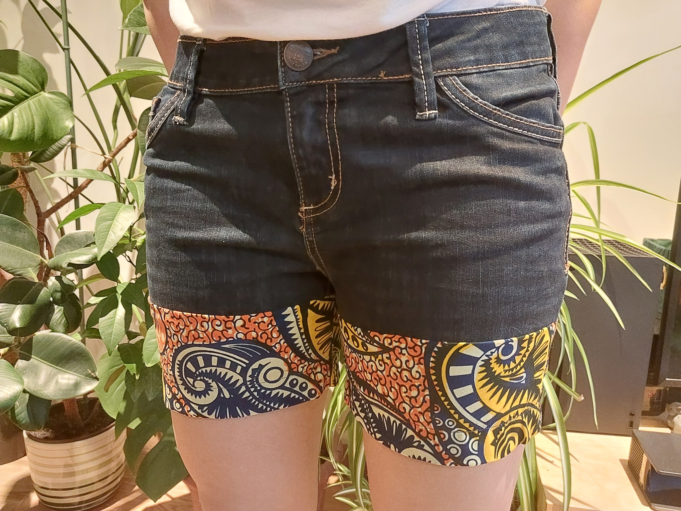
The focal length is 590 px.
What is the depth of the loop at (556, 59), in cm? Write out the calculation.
Endpoints: (551, 12), (560, 101)
Physical size ≈ 6.8 cm
Size in pixels = √((560 − 551)² + (101 − 12)²) = 89 px
Distance = focal length × physical size ÷ size in pixels = 590 × 6.8 ÷ 89 = 45.1 cm
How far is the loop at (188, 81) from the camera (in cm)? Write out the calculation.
Endpoints: (199, 37), (179, 124)
Physical size ≈ 7.0 cm
Size in pixels = √((199 − 179)² + (124 − 37)²) = 89 px
Distance = focal length × physical size ÷ size in pixels = 590 × 7.0 ÷ 89 = 46.4 cm
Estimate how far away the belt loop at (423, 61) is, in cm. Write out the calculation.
Endpoints: (416, 18), (427, 119)
Physical size ≈ 6.8 cm
Size in pixels = √((427 − 416)² + (119 − 18)²) = 102 px
Distance = focal length × physical size ÷ size in pixels = 590 × 6.8 ÷ 102 = 39.3 cm
